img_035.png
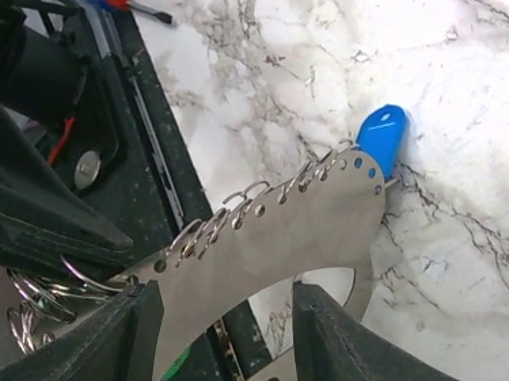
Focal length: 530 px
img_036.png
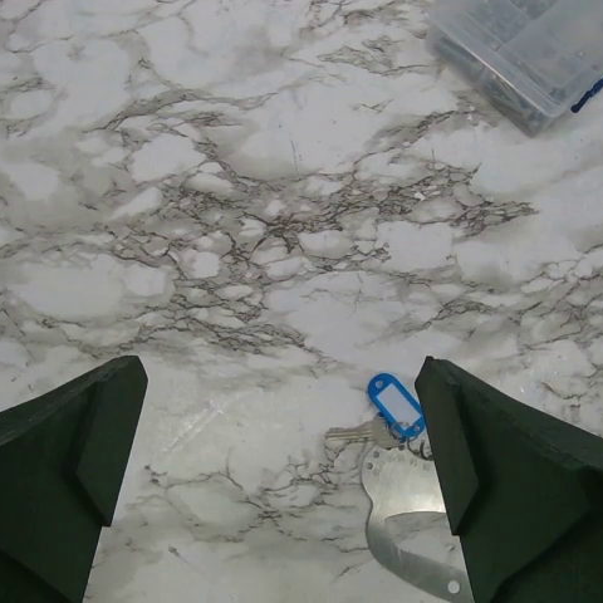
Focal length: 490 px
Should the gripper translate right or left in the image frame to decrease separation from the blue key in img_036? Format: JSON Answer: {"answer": "right"}
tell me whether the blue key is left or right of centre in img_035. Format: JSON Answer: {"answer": "right"}
